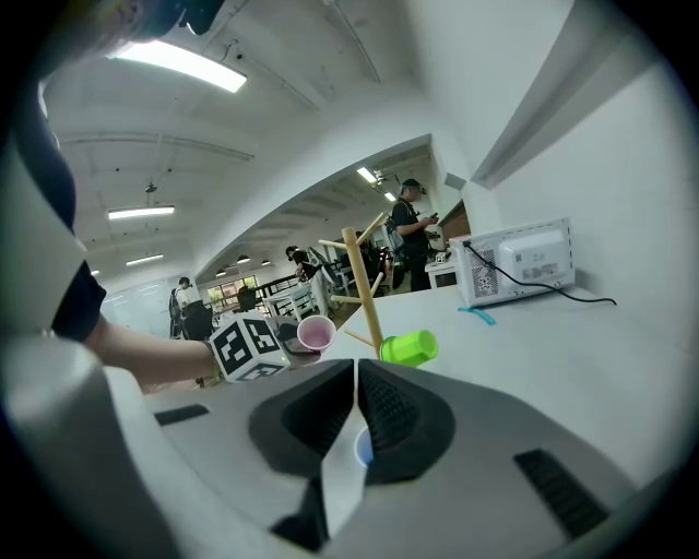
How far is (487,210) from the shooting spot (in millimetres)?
1248

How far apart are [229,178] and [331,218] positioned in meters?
3.138

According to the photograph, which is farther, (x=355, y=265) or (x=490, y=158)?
(x=490, y=158)

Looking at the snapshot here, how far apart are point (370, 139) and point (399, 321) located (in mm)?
2075

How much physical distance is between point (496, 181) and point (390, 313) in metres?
1.412

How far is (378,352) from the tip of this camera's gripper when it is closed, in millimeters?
205

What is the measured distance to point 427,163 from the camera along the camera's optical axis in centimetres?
335.0

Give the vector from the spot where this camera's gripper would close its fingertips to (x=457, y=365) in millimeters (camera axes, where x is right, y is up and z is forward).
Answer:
(237, -150, 205)

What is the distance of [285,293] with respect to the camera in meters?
2.801

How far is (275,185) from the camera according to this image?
229.1 cm

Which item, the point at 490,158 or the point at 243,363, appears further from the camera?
the point at 490,158

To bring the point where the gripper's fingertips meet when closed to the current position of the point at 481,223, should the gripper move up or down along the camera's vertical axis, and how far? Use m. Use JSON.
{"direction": "up", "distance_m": 0.558}

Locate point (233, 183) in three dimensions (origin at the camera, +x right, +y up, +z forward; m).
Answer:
(-2.522, 1.898, 2.671)

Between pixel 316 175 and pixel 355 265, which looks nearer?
pixel 355 265

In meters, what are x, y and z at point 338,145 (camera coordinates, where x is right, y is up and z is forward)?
(-0.225, 1.682, 1.794)

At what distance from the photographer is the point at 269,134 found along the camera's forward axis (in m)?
2.084

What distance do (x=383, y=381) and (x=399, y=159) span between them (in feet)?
13.947

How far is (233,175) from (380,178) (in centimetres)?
340.5

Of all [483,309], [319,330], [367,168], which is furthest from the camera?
[367,168]

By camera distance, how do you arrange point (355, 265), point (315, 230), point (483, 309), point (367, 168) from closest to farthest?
point (355, 265)
point (483, 309)
point (367, 168)
point (315, 230)

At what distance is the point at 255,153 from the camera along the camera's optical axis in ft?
7.572

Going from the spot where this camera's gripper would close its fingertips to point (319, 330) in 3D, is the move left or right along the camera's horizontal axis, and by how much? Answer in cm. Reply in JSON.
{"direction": "left", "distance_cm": 6.8}

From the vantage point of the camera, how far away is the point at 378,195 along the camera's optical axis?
15.762 ft

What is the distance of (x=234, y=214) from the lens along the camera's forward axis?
2.834 meters

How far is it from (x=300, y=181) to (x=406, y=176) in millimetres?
3316

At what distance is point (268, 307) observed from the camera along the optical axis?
2903 mm

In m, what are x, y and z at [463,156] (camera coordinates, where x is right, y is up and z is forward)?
(1.021, 1.127, 1.183)
